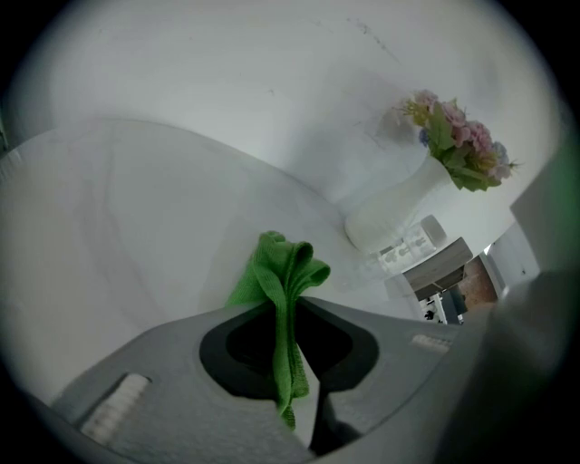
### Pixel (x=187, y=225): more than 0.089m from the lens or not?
yes

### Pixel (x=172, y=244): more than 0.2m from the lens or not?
no

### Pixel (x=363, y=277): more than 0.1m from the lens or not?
yes

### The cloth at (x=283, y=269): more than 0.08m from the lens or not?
yes

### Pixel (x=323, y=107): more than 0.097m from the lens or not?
yes

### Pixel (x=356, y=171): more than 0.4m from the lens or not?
no

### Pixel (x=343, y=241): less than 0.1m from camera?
no

